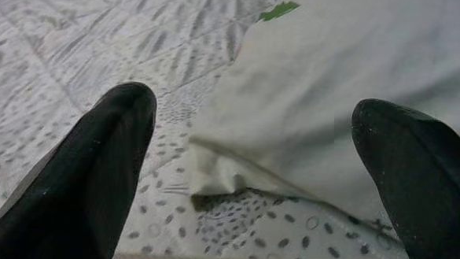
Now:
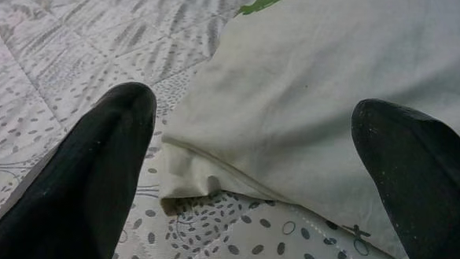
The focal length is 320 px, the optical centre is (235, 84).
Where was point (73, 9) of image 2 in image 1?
[96, 18]
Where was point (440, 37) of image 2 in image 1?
[456, 38]
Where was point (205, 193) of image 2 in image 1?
[232, 190]
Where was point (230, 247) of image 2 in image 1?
[256, 241]
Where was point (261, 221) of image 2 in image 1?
[286, 217]
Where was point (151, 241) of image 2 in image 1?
[182, 235]
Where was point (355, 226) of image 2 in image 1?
[377, 220]
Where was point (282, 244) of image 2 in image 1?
[307, 238]
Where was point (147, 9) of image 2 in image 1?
[166, 16]
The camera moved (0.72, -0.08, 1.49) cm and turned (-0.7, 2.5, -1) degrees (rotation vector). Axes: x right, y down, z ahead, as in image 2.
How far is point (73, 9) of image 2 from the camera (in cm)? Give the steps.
Match in image 1: (96, 18)
Lens distortion: small
Without the rotation = (96, 18) rotated by (0.7, -2.5, 1) degrees = (80, 10)
Parallax in x = 80 - 73 = 7 px, too small to triangulate
Depth by eye: about 64.1 cm
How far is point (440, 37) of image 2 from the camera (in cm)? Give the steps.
Match in image 1: (456, 38)
Lens distortion: small
Without the rotation = (456, 38) rotated by (0.7, -2.5, 1) degrees = (437, 39)
Parallax in x = 437 - 440 = -3 px, too small to triangulate
Depth by eye: about 18.9 cm
